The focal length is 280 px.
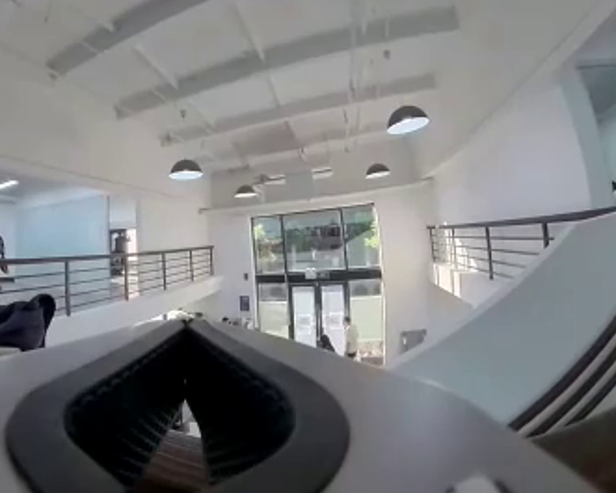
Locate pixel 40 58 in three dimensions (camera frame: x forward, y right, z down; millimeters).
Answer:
(1513, -2551, -1881)

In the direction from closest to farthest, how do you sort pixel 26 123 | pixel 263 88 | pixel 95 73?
pixel 26 123 → pixel 95 73 → pixel 263 88

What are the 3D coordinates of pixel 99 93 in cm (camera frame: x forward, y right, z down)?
(245.5, -246.4, -188.5)

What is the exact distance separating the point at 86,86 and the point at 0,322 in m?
3.631

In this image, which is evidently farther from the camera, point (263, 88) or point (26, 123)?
point (263, 88)

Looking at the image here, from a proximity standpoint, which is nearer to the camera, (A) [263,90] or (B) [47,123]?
(B) [47,123]

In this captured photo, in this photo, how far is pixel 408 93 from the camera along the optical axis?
11.910 ft

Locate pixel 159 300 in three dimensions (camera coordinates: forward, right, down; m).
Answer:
(3.988, -2.228, 0.931)

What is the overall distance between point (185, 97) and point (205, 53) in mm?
672

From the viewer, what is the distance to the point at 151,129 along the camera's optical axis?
12.035 ft

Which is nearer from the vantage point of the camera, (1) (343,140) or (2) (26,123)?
(2) (26,123)

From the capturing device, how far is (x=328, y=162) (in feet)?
18.148

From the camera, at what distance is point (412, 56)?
309.6 cm

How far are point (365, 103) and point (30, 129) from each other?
4.373 meters

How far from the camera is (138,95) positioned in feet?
9.093

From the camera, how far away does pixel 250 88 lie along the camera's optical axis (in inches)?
125.37

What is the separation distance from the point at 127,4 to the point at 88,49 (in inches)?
26.83

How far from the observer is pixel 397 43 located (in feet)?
9.184

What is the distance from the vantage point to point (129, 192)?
338.5cm

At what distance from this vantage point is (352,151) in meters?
5.465

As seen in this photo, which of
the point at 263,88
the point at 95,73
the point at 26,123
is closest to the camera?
the point at 26,123

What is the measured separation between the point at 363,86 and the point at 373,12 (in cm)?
128.1

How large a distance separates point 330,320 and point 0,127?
646.0cm
